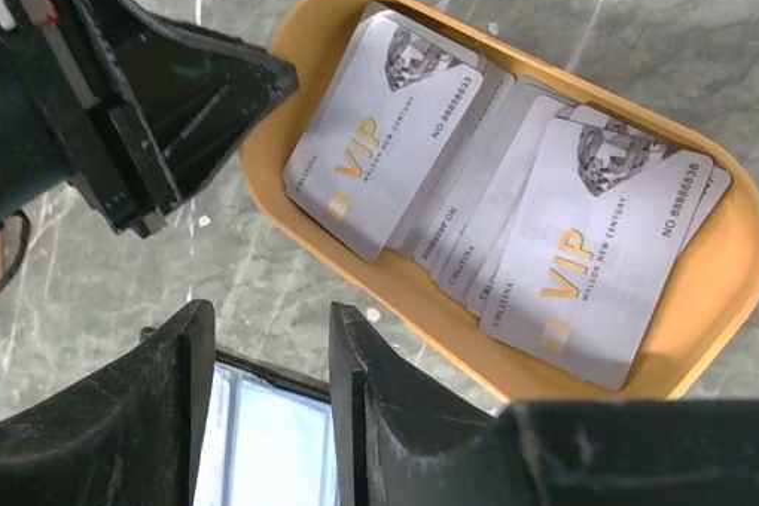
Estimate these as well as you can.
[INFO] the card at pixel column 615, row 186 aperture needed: 5 centimetres
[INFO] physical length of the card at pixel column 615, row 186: 9 centimetres
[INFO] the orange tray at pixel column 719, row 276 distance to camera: 21 centimetres
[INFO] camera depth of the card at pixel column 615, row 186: 22 centimetres
